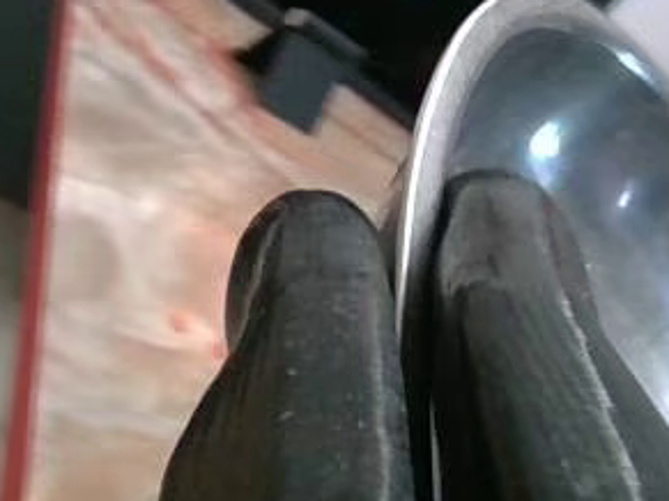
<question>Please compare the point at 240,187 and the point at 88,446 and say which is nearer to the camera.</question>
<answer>The point at 88,446.</answer>
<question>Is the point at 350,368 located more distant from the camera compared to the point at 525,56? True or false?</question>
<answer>False.</answer>
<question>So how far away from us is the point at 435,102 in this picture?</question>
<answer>Around 10.5 centimetres.</answer>
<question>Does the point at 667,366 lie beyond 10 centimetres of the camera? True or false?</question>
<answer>True.</answer>
